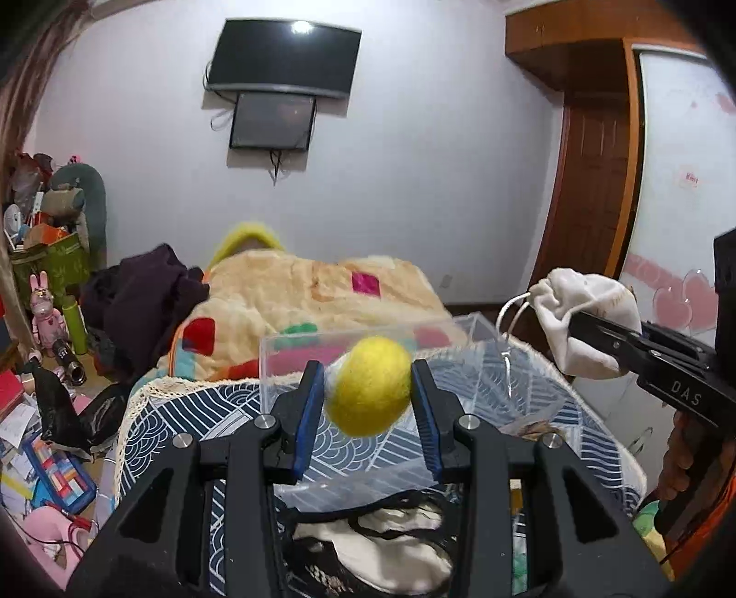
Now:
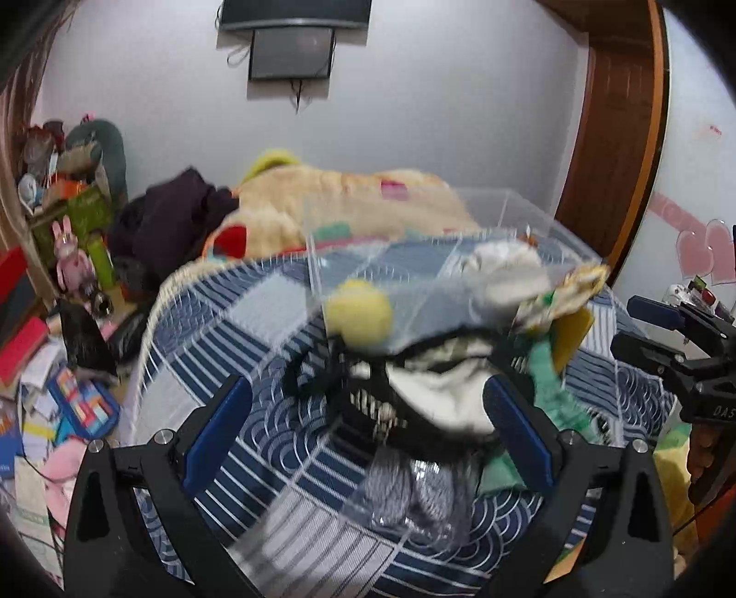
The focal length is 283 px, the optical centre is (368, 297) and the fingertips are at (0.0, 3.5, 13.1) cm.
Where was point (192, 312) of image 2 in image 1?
[159, 435]
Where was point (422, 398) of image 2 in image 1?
[368, 568]
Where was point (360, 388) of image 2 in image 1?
[312, 564]
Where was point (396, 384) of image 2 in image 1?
[344, 558]
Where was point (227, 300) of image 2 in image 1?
[191, 426]
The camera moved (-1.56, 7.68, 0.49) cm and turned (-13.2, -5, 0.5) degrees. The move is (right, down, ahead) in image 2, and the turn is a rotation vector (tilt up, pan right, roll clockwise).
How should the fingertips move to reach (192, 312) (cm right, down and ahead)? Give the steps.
Same point in image 1: (159, 435)
Lens distortion: too large to triangulate
Depth by eye ≈ 24.3 cm
Right of the camera ≈ -17.6 cm
Down from the camera ≈ 1.4 cm
Offset = (right, down, depth) - fingertips = (-17.6, 1.4, 24.3) - (0.0, 3.5, 13.1) = (-17.6, -2.1, 11.2) cm
Would closing now pinch that exact spot? no
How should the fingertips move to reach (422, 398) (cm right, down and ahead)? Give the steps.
Same point in image 1: (368, 568)
Lens distortion: too large to triangulate
Depth by eye ≈ 13.7 cm
Right of the camera ≈ 2.8 cm
Down from the camera ≈ 5.2 cm
Offset = (right, down, depth) - fingertips = (2.8, 5.2, 13.7) - (0.0, 3.5, 13.1) = (2.8, 1.7, 0.6) cm
Would closing now pinch that exact spot? maybe
